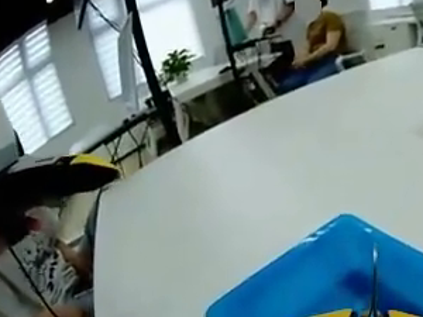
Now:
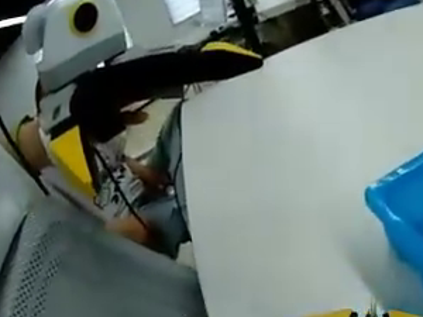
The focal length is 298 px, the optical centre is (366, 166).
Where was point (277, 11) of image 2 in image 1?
[203, 89]
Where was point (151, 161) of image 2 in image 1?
[82, 248]
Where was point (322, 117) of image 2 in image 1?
[211, 215]
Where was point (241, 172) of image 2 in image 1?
[139, 274]
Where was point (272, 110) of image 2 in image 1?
[171, 207]
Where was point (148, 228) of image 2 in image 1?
out of view
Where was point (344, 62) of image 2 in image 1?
[243, 150]
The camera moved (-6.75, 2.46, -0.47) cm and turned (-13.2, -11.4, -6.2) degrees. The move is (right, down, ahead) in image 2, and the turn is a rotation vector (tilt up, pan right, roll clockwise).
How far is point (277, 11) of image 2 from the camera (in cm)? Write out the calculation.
Match in image 1: (203, 89)
Lens distortion: too large to triangulate
Depth by eye ≈ 177.4 cm
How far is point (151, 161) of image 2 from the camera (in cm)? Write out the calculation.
Match in image 1: (82, 248)
Lens distortion: too large to triangulate
Depth by eye ≈ 76.9 cm
